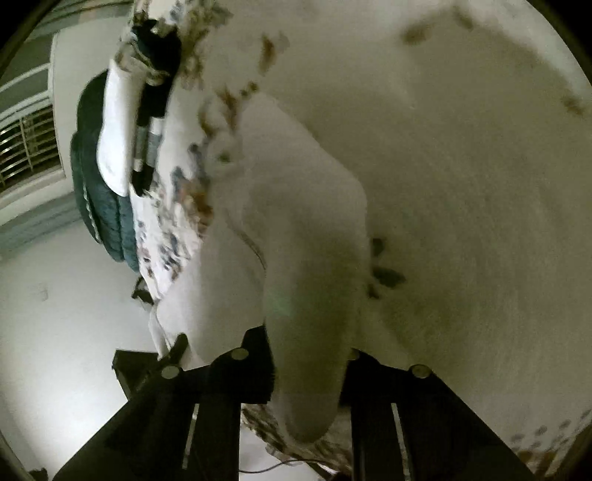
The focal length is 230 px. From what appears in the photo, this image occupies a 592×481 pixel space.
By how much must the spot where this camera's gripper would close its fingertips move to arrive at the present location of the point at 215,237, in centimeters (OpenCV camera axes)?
(-7.3, -4.9, 6.5)

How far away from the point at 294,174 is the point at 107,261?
97.36 inches

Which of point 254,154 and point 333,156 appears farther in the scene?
point 254,154

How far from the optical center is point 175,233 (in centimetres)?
31.4

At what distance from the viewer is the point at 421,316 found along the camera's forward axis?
93 millimetres

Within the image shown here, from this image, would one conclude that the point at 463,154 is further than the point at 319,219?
No

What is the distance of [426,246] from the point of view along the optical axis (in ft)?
0.273

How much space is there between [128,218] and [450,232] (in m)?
0.942

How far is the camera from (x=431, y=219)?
79mm

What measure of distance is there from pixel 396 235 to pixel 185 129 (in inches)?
9.18

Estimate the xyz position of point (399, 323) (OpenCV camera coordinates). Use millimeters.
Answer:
(52, 37, 103)

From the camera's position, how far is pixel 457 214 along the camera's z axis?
70 mm

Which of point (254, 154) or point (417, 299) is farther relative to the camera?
point (254, 154)

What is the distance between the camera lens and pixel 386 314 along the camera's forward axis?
0.350ft

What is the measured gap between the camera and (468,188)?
64 mm

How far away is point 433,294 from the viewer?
8.7cm

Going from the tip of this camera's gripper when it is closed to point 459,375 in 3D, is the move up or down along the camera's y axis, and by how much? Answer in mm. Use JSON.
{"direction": "down", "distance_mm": 29}

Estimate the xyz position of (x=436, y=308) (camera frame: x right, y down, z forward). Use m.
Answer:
(0.064, 0.026, 0.087)

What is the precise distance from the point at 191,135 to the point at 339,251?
197 millimetres

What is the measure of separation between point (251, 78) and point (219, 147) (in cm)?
6.4

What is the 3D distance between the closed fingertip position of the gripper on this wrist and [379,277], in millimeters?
52

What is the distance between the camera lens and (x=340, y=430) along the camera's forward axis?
0.530 ft

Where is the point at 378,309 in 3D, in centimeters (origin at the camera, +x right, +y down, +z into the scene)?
(4.2, 3.0, 10.9)

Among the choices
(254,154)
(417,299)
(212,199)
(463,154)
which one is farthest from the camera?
(212,199)

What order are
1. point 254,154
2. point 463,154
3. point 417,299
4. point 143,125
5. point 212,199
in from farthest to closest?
point 143,125 → point 212,199 → point 254,154 → point 417,299 → point 463,154

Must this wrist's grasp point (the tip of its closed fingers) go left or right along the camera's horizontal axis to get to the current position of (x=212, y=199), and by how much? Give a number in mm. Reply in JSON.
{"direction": "left", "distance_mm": 77}

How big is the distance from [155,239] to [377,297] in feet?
1.547
